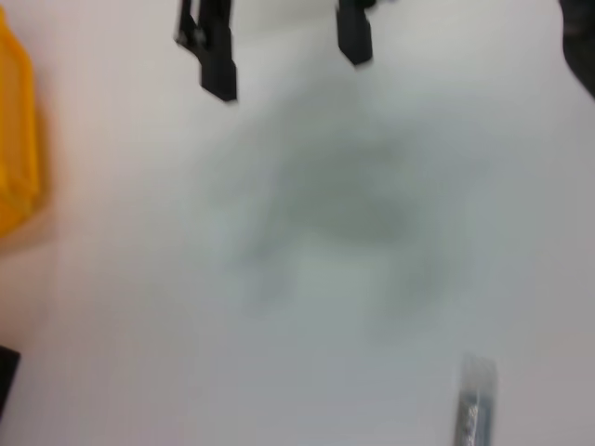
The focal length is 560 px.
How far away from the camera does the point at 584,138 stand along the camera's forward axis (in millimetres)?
308

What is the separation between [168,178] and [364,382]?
0.540 ft

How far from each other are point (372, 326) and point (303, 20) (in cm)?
21.4

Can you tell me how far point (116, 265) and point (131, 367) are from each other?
0.060 meters

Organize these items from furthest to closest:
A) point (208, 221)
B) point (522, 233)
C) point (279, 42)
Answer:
point (279, 42) > point (208, 221) > point (522, 233)

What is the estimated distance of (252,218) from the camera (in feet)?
1.042

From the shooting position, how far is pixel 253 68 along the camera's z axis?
1.205 ft

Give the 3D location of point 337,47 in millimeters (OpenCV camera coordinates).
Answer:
(29, -114, 364)

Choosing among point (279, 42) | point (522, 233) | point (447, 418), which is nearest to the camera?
point (447, 418)

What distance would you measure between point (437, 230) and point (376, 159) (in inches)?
2.18

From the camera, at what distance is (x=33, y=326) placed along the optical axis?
0.309 metres

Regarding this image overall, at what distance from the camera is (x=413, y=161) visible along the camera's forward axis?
31.7 centimetres

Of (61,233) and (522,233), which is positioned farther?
(61,233)

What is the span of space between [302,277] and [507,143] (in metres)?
0.135

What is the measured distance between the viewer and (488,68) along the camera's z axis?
0.338m

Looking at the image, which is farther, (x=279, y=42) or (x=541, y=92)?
(x=279, y=42)

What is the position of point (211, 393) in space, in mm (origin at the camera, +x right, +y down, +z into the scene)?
(-39, 82, 278)

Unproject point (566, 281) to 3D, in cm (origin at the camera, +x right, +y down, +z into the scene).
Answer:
(13.2, 2.7, 27.5)

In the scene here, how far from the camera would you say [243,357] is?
11.14 inches

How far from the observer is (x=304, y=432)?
0.263m

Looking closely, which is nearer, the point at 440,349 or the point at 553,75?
the point at 440,349

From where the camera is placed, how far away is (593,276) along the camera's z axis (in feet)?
0.897

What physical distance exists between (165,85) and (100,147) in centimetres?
5.8
